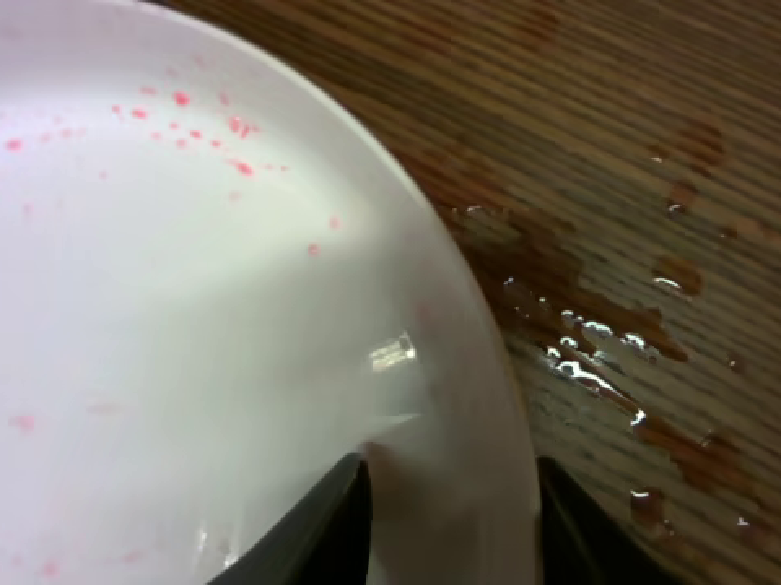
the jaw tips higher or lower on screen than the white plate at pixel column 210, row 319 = lower
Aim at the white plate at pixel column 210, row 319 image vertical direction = up
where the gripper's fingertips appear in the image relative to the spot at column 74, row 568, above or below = above
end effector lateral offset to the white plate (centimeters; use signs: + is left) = +4.7
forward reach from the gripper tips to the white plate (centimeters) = 2.2
